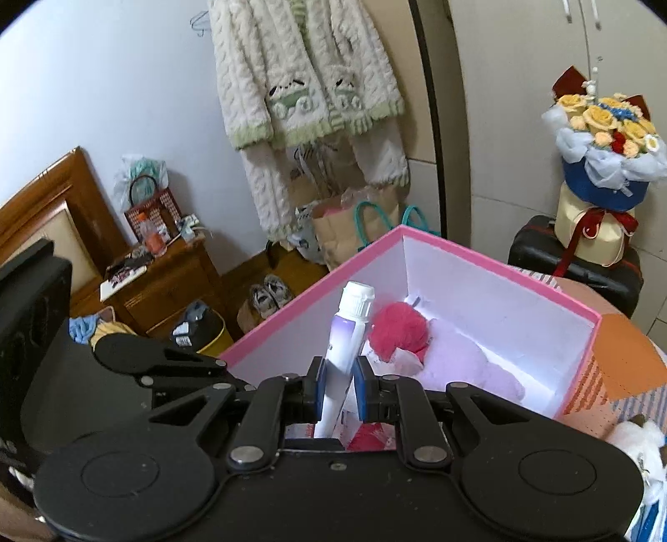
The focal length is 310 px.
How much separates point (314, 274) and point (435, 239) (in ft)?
4.304

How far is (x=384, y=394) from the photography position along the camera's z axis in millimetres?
100

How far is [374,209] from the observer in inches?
41.46

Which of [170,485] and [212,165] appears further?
[212,165]

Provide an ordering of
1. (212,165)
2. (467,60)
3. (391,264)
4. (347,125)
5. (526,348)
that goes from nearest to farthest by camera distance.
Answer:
(526,348), (391,264), (467,60), (347,125), (212,165)

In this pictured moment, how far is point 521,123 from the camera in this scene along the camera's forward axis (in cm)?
59.9

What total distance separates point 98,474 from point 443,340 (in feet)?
0.891

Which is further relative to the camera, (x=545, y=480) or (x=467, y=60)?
(x=467, y=60)

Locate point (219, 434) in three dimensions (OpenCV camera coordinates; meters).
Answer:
(-0.029, 0.035, 0.069)

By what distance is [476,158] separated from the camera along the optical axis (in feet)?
2.515

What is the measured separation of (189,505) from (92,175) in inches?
57.60

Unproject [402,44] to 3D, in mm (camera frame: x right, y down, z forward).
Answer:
(211, -807, 752)

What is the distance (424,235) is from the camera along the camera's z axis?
0.276 meters

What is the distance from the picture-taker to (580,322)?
0.177m

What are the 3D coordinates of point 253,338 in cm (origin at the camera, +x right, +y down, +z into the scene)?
(-6.4, 3.4, 23.3)

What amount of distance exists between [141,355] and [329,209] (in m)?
1.035

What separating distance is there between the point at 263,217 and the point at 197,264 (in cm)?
32.7

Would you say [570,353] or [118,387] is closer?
[118,387]

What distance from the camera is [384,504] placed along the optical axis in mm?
44

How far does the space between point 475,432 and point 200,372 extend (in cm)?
16.2

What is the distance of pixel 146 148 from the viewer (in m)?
1.044

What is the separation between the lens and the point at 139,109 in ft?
3.073

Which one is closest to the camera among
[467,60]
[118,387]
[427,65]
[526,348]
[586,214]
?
[118,387]
